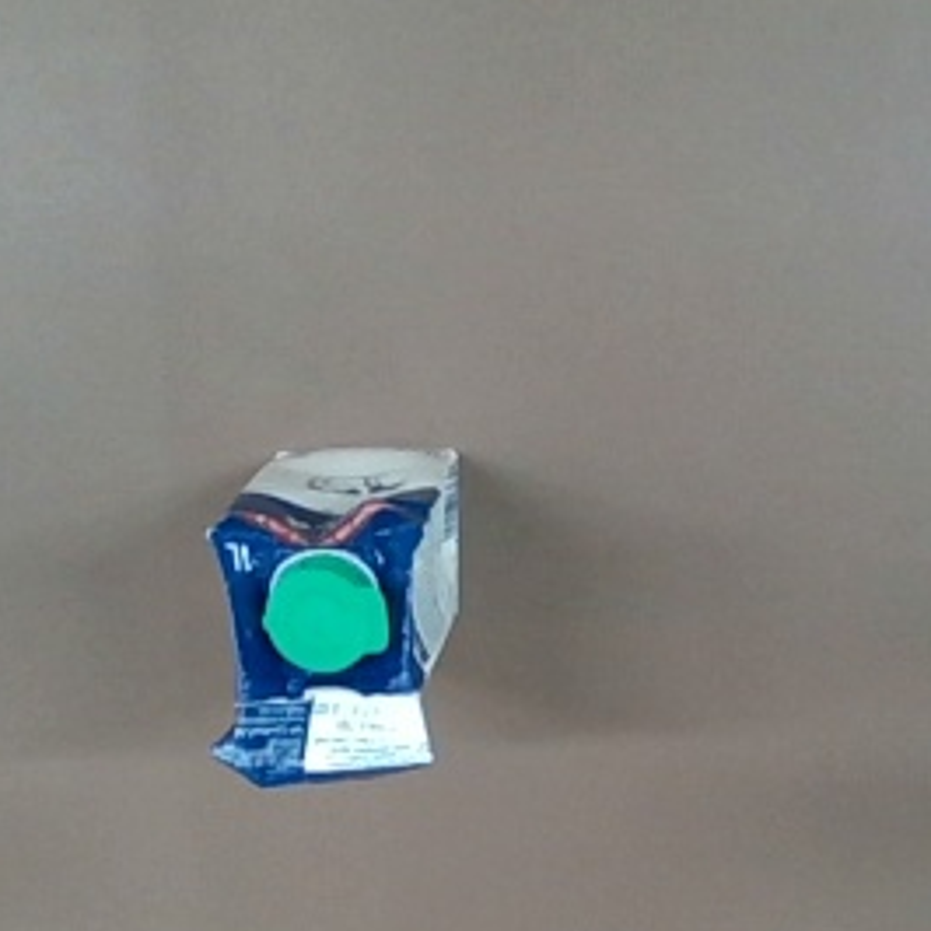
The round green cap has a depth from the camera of 14.7 inches.
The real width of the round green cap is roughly 1.3 inches.
